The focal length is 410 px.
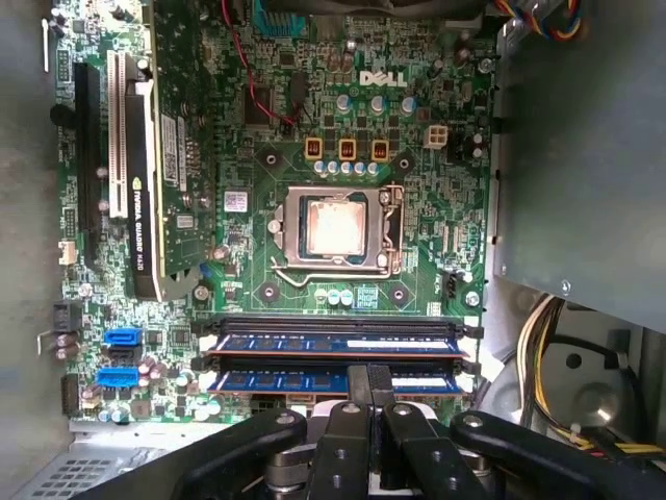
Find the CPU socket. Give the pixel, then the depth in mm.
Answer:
(335, 228), 231 mm

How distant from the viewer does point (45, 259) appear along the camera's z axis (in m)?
0.223

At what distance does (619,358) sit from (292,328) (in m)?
0.204

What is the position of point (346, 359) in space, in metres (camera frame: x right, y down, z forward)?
(0.007, 0.056, 0.220)

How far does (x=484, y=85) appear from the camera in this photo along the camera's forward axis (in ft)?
0.755

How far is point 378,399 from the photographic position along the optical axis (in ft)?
0.447

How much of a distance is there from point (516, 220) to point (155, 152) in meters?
0.182

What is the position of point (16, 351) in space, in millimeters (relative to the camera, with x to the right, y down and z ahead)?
(-159, 49, 204)

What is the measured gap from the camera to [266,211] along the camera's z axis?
234 millimetres

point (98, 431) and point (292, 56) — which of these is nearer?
point (292, 56)

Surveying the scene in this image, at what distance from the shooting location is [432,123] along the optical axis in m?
0.232

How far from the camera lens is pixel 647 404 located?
25.0 cm

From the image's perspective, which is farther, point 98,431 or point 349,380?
point 98,431

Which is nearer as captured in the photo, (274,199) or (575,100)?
(575,100)

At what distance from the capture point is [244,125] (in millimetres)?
230

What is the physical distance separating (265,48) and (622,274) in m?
0.202

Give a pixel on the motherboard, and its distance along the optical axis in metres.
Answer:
(313, 124), 0.230 metres

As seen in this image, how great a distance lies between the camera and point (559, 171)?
0.595 feet

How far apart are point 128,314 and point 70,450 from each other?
0.094 m
